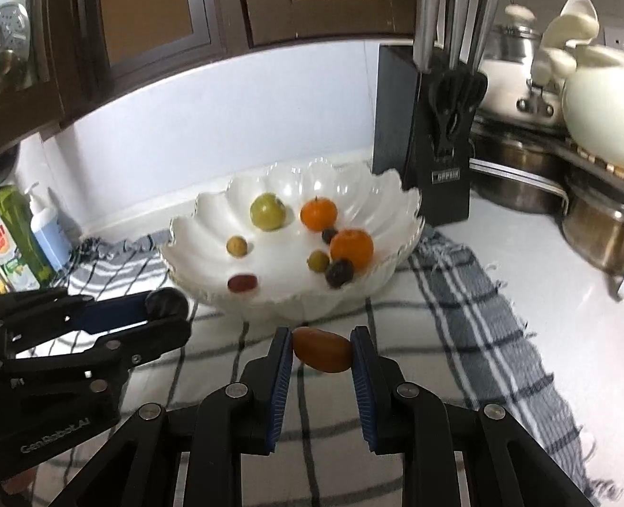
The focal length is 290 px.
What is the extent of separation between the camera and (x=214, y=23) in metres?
0.414

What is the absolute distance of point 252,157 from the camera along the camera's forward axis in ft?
1.496

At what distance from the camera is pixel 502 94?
0.297m

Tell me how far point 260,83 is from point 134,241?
34.7 cm

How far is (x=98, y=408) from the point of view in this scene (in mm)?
70

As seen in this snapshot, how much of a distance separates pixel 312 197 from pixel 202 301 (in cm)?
23.9

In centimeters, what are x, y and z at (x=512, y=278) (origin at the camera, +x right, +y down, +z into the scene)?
(21.4, 2.7, 25.9)

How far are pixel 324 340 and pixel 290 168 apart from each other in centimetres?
34.6

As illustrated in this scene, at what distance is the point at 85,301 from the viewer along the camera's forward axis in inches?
5.08

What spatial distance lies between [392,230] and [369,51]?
0.311 meters

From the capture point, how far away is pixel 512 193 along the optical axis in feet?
1.154

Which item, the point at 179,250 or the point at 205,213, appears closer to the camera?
the point at 179,250

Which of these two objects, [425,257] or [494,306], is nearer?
[494,306]

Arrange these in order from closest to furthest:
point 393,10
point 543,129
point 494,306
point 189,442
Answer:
point 189,442 < point 494,306 < point 543,129 < point 393,10

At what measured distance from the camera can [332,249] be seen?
0.299 m

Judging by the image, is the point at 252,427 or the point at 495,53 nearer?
the point at 252,427

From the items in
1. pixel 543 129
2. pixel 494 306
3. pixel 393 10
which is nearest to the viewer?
pixel 494 306

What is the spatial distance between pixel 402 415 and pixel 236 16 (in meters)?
0.557

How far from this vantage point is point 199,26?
1.354ft

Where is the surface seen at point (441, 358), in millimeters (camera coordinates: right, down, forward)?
(103, 84, 208)

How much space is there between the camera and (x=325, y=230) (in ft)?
1.140

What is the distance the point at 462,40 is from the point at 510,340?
291 millimetres

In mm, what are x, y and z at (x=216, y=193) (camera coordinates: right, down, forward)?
(-133, -83, 387)
